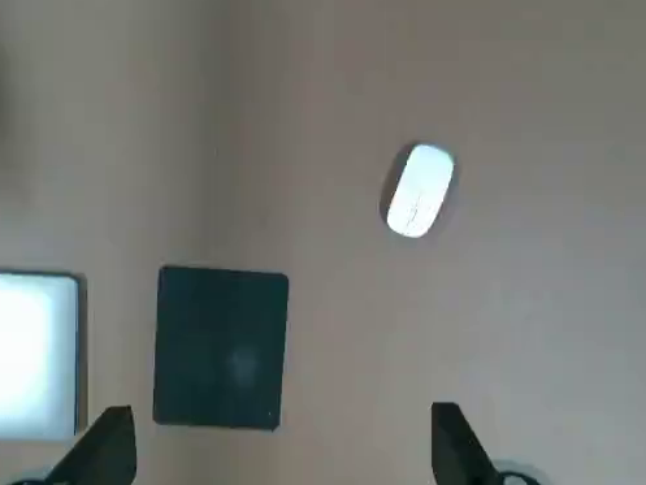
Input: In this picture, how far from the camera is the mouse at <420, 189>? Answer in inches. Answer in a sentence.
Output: Seen from the camera, the mouse at <420, 189> lies at a depth of 23.9 in.
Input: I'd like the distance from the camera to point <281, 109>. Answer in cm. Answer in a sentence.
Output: From the viewpoint of this photo, point <281, 109> is 61.1 cm away.
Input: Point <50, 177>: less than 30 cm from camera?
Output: nope
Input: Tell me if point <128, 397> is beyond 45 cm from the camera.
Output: yep
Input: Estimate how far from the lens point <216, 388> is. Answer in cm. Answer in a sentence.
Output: The z-distance from the camera to point <216, 388> is 64.8 cm.
